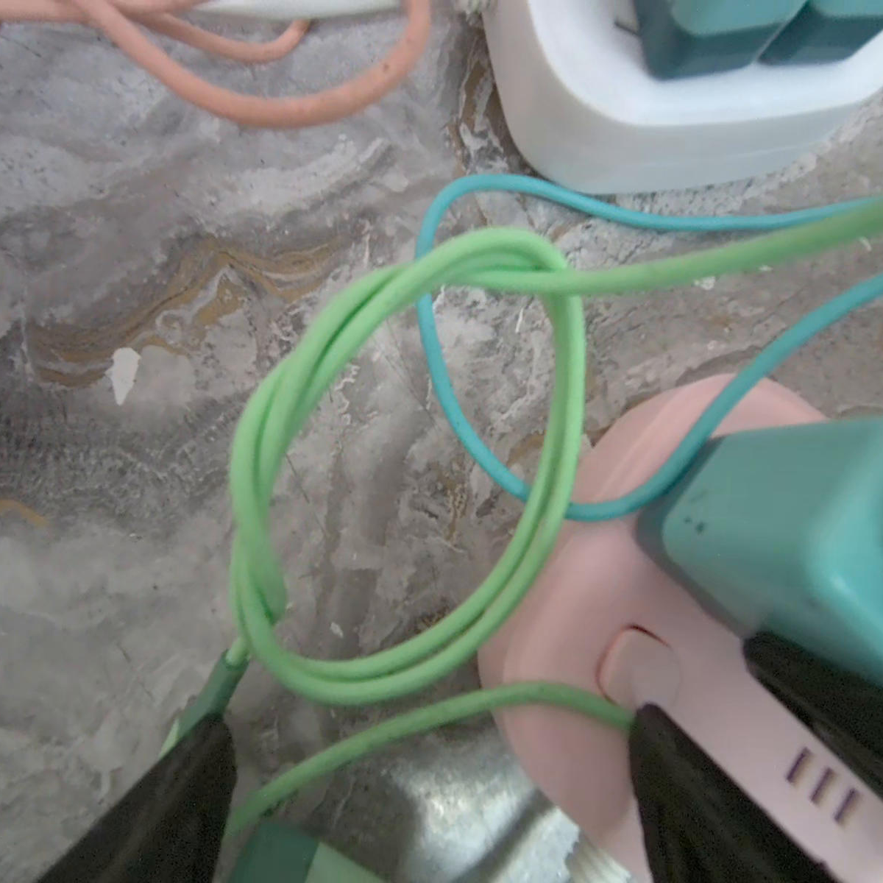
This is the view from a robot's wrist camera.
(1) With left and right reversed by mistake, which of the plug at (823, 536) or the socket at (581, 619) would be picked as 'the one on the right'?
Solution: the socket
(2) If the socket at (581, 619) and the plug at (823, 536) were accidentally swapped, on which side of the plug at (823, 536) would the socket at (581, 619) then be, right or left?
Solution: right
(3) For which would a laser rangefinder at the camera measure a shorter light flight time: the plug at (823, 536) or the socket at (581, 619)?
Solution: the plug
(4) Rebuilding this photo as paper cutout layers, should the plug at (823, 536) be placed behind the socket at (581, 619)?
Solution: no
